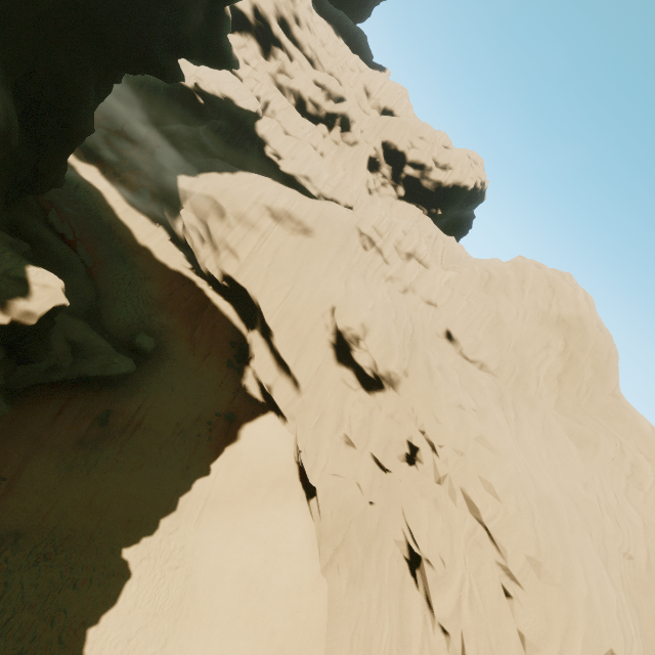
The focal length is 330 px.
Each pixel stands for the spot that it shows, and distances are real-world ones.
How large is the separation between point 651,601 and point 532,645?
25.8 ft

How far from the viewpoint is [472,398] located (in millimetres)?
21844

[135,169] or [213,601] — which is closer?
[213,601]

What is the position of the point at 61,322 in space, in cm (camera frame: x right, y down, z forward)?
(-1239, -21, 1527)

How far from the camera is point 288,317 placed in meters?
24.5

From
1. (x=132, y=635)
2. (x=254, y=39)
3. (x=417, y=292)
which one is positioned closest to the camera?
(x=132, y=635)

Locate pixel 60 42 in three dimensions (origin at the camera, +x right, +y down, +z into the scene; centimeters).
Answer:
(-1028, -1099, 1263)

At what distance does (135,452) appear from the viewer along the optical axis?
17453mm

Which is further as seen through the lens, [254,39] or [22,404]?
[254,39]

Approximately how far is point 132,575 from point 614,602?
73.8 feet

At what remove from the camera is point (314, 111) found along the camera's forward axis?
35625 millimetres

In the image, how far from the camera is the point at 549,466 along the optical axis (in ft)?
66.2

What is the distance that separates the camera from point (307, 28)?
121 feet

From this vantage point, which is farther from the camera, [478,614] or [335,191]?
[335,191]

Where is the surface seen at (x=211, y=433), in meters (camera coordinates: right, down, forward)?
(-7.44, 6.79, 20.98)

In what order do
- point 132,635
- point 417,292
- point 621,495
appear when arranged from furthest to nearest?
point 417,292 > point 621,495 > point 132,635

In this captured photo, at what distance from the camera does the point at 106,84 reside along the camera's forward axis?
15.3m

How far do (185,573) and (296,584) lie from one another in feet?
17.6

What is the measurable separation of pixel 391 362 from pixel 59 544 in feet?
62.3

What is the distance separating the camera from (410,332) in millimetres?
25000

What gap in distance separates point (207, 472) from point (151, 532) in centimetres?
393

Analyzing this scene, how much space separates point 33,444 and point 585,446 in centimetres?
3050

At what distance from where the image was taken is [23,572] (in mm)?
12531
